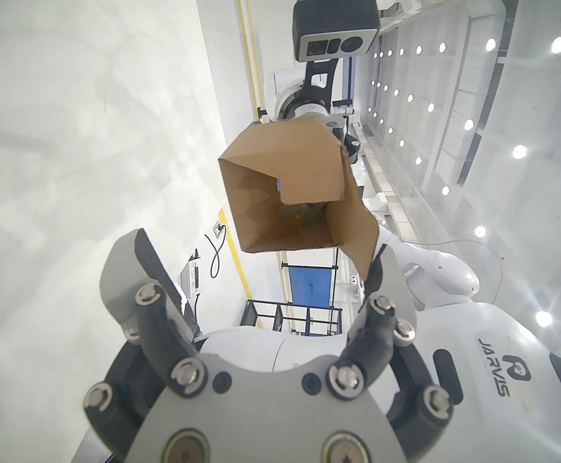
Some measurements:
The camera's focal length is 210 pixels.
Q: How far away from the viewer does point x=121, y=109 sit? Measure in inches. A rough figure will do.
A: Around 11 inches.
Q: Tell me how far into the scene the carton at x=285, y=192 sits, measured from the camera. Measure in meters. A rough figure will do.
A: Around 0.12 meters.
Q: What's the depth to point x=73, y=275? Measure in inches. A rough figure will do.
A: Around 9 inches.
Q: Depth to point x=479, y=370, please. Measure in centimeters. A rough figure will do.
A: Around 23 centimeters.
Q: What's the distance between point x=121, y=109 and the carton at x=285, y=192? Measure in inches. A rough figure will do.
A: Around 12 inches.
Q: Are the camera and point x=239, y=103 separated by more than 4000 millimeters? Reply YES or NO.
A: NO.
